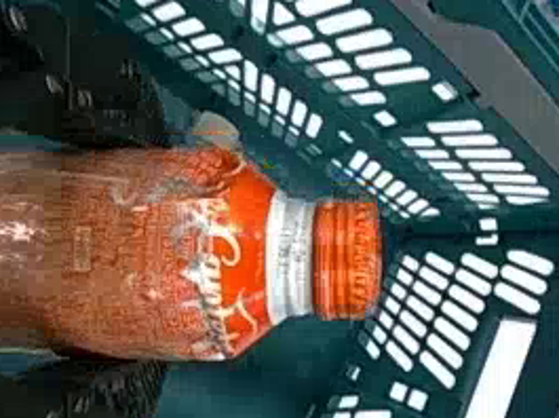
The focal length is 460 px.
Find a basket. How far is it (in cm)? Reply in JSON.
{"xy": [425, 104], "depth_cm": 25.2}
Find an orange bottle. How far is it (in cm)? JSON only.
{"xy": [142, 254], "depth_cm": 13.2}
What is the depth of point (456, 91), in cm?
23.2
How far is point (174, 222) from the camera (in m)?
0.132
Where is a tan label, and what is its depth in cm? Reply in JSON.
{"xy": [83, 231], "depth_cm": 13.6}
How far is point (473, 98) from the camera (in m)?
0.229
